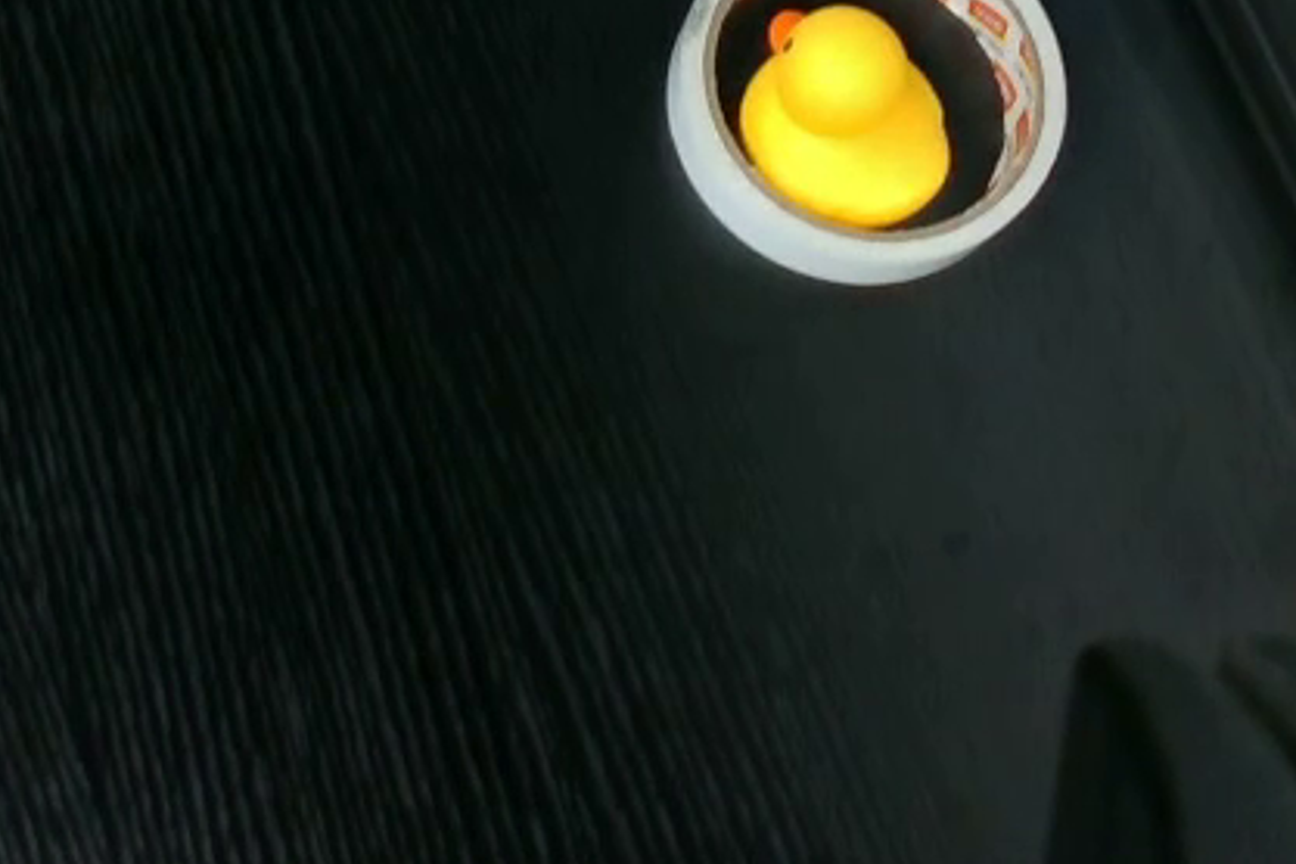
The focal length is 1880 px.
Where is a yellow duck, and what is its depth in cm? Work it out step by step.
Location: (840, 122)
Edge pixels: (754, 76), (950, 154)
Size in the image = sqrt((950 - 754)^2 + (154 - 76)^2) = 211 px
Physical size: about 5.1 cm
Depth = focal length * physical size / size in the image = 1880 * 5.1 / 211 = 45.4 cm
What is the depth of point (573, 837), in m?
0.418
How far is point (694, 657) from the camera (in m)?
0.431
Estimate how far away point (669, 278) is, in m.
0.457
